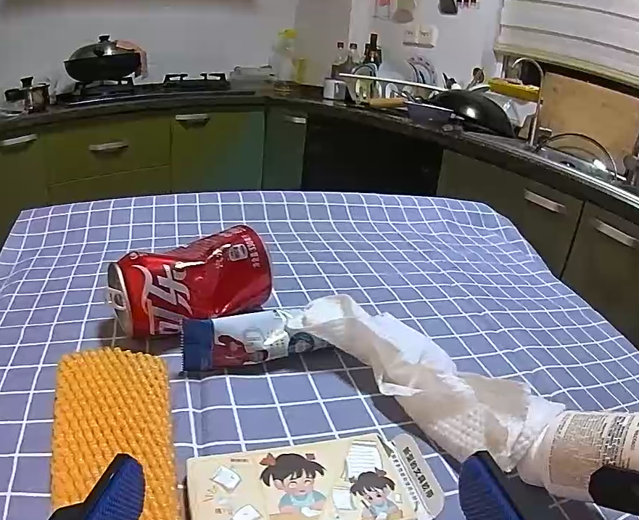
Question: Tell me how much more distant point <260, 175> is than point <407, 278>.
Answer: 1.38 m.

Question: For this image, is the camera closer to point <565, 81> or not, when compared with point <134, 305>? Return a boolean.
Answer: False

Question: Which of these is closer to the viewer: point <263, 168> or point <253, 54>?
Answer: Point <263, 168>.

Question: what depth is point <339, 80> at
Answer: 1.72 m.

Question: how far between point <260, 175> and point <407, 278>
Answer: 1.46 m.

